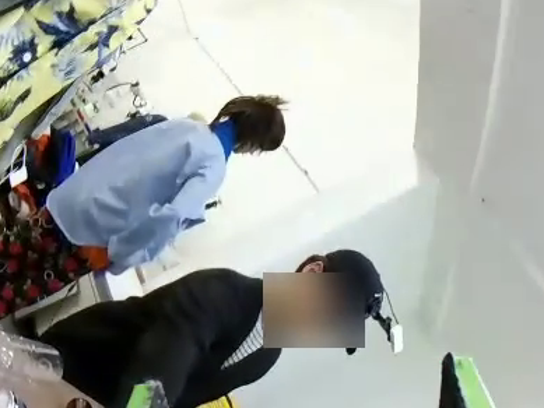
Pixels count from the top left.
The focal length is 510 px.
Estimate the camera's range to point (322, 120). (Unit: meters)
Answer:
4.376 m
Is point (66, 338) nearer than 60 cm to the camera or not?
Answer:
no
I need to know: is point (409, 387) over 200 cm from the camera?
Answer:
yes
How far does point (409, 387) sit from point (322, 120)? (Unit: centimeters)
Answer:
236.0 cm
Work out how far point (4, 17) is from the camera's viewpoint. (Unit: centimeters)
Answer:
56.1 cm
